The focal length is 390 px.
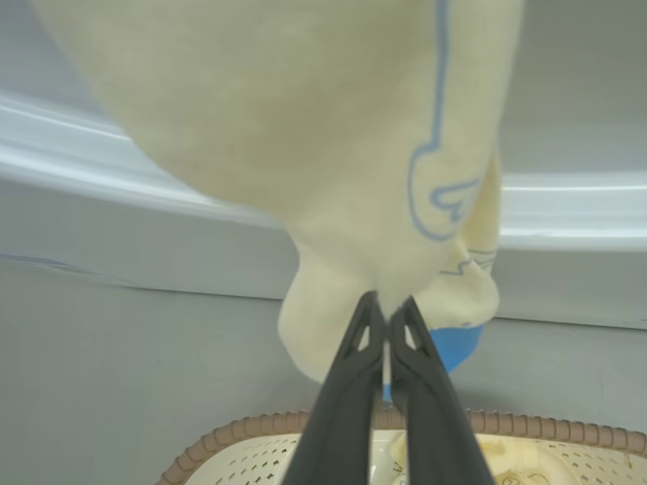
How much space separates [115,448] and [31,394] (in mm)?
99

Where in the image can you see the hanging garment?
(324, 125)

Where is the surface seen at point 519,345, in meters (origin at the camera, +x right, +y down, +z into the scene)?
(0.170, 0.091, 0.320)

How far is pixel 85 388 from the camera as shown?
1.263 feet

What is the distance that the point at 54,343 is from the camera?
40.2cm

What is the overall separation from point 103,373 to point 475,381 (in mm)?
333

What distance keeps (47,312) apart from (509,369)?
0.434 m

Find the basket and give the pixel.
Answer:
(596, 433)

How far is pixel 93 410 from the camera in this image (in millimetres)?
378

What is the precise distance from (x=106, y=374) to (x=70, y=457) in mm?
75

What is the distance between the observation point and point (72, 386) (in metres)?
0.387

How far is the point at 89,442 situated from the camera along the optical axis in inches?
14.61

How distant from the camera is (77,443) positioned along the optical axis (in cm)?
37.3

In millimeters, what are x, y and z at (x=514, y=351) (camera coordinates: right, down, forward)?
(165, 96, 320)

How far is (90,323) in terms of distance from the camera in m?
0.401

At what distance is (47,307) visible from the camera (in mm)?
414
